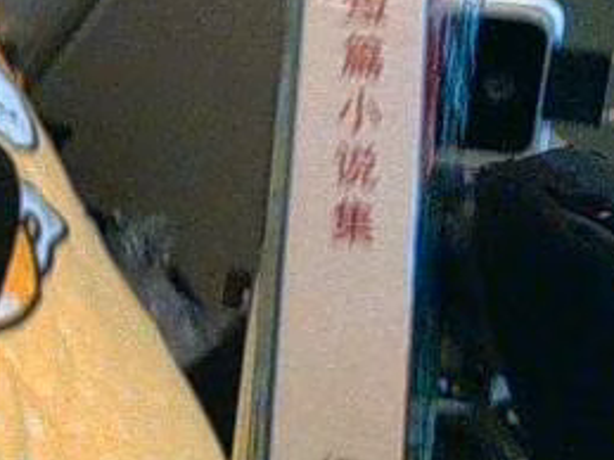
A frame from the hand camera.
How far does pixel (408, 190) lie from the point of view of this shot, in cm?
7.2 cm.
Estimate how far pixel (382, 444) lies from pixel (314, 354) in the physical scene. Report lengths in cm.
0.8 cm.
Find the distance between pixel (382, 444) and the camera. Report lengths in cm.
7.2 cm.
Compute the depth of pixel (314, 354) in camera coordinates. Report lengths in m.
0.071 m.
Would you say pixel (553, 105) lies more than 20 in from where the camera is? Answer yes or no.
No.
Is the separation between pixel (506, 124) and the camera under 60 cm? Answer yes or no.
Yes.
